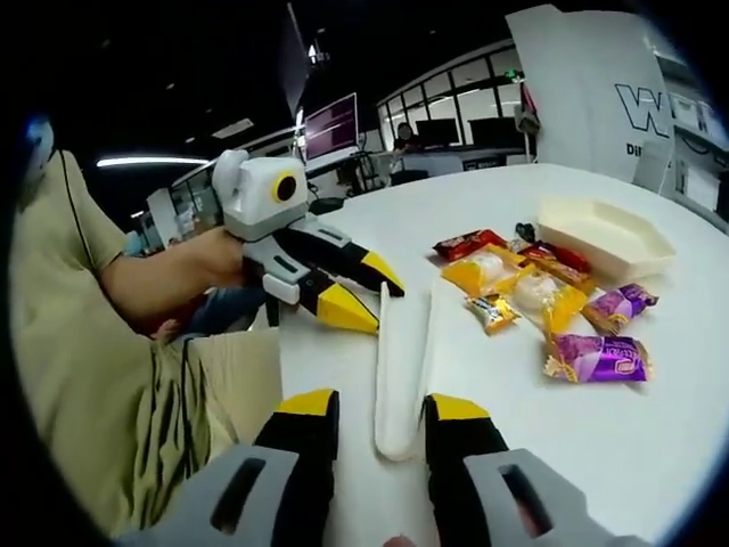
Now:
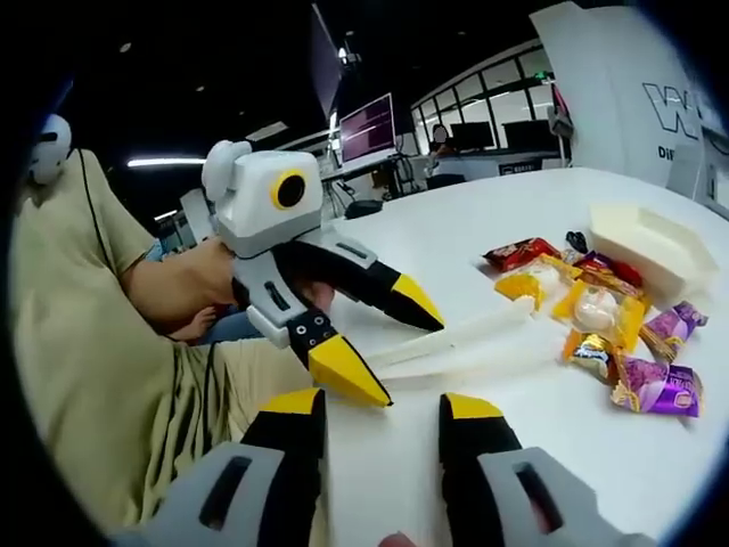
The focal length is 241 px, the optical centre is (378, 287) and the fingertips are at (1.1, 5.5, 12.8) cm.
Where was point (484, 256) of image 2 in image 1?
[434, 248]
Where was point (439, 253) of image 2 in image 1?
[395, 245]
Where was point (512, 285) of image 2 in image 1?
[456, 272]
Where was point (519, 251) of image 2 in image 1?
[466, 242]
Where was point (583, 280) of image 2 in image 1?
[527, 267]
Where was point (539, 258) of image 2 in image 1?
[485, 247]
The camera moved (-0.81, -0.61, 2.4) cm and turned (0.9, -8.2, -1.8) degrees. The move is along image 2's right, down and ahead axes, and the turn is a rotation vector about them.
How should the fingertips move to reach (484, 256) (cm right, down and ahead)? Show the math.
Same point in image 1: (434, 248)
Lens distortion: too large to triangulate
Estimated depth: about 22.9 cm
Right of the camera: about 10.9 cm
Down from the camera: about -3.1 cm
From the fingertips = (right, down, depth) - fingertips = (10.9, -3.1, 22.9) - (1.1, 5.5, 12.8) = (9.8, -8.6, 10.1) cm
Between the fingers? no
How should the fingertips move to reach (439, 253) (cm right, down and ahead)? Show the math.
Same point in image 1: (395, 245)
Lens distortion: too large to triangulate
Estimated depth: about 28.5 cm
Right of the camera = (x - centre x) * depth / focal length = (439 - 378) * 28.5 / 241 = 7.2 cm
Down from the camera = (y - centre y) * depth / focal length = (253 - 287) * 28.5 / 241 = -4.0 cm
From the fingertips = (right, down, depth) - fingertips = (7.2, -4.0, 28.5) - (1.1, 5.5, 12.8) = (6.1, -9.5, 15.7) cm
Between the fingers? no
